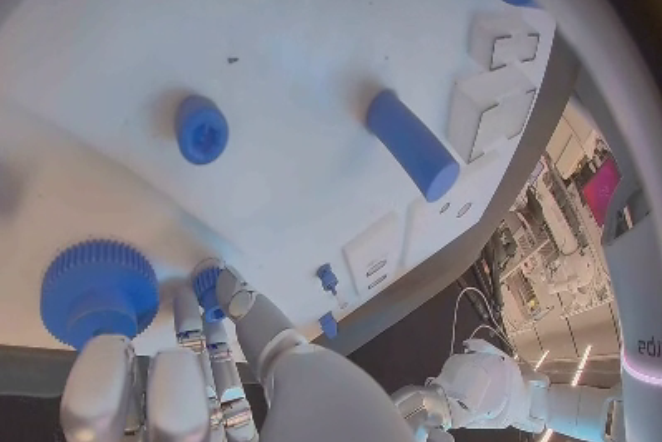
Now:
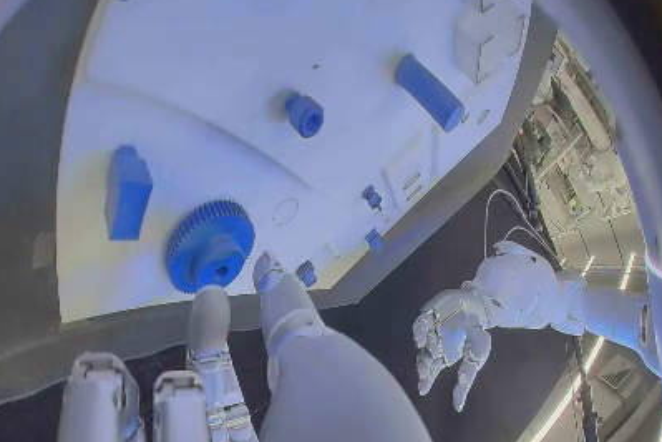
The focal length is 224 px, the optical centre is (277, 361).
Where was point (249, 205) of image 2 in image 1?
[151, 255]
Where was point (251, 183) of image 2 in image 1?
[153, 226]
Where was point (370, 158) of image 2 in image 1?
[327, 229]
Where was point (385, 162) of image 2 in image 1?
[347, 238]
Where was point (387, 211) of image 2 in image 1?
[344, 296]
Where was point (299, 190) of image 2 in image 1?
[225, 249]
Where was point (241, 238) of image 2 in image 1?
[135, 295]
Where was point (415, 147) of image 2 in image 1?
[385, 228]
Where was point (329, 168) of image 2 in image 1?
[264, 228]
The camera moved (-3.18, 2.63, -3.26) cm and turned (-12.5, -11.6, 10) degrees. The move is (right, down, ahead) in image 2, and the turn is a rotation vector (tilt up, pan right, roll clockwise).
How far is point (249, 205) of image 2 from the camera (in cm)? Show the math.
Match in image 1: (151, 255)
Lens distortion: too large to triangulate
Depth: about 12.9 cm
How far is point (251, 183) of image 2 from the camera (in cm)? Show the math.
Match in image 1: (153, 226)
Lens distortion: too large to triangulate
Depth: about 11.5 cm
